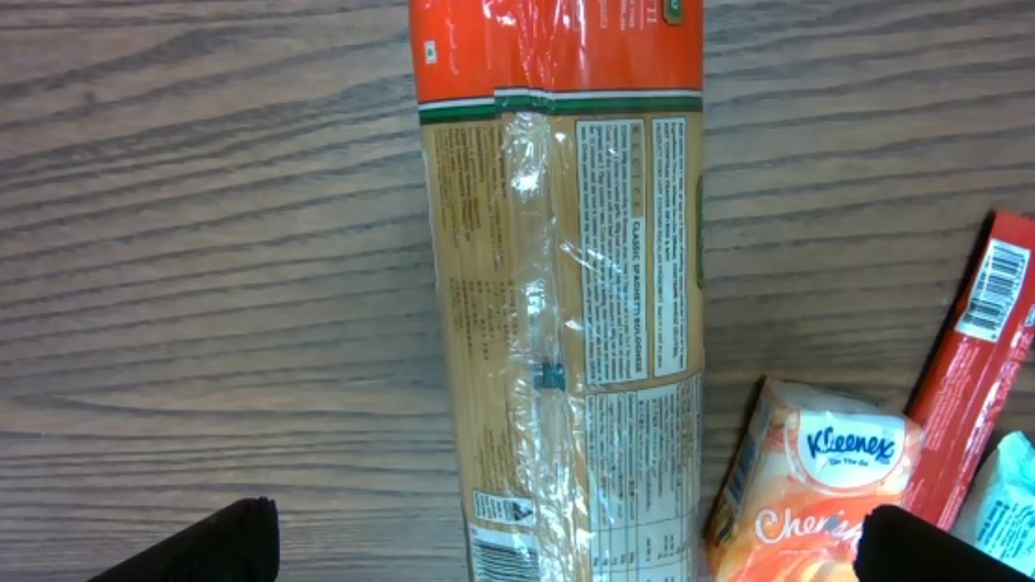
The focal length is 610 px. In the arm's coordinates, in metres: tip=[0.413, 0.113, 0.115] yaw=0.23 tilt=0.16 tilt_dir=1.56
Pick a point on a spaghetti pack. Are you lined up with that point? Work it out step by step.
Spaghetti pack: at (569, 316)
Where the gripper would land: (563, 354)
Offset right in the picture ≈ 0.002 m
Offset up in the picture ≈ 0.012 m
Picture right, in the arm's axes = (cos(yaw), sin(yaw)) = (cos(0.23), sin(0.23)) = (0.974, 0.228)
Picture up, in the arm's axes = (-sin(yaw), cos(yaw)) = (-0.228, 0.974)
Move = offset right × picture right + offset up × picture up = 0.002 × (0.974, 0.228) + 0.012 × (-0.228, 0.974) = (-0.001, 0.012) m
Target = tip + move = (0.413, 0.113) + (-0.001, 0.012) = (0.412, 0.125) m
Length of the move = √((-0.001)² + 0.012²) = 0.012 m
Lined up (within 0.02 m)? 0.012 < 0.02, so yes
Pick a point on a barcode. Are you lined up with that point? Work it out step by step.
Barcode: at (508, 558)
Where the gripper would land: (563, 354)
Offset right in the picture ≈ -0.018 m
Offset up in the picture ≈ -0.074 m
Picture right, in the arm's axes = (cos(yaw), sin(yaw)) = (cos(0.23), sin(0.23)) = (0.974, 0.228)
Picture up, in the arm's axes = (-sin(yaw), cos(yaw)) = (-0.228, 0.974)
Move = offset right × picture right + offset up × picture up = -0.018 × (0.974, 0.228) + (-0.074) × (-0.228, 0.974) = (-0.001, -0.076) m
Target = tip + move = (0.413, 0.113) + (-0.001, -0.076) = (0.412, 0.037) m
Length of the move = √((-0.001)² + (-0.076)²) = 0.076 m
Lined up (within 0.02 m)? 0.076 ≥ 0.02, so no
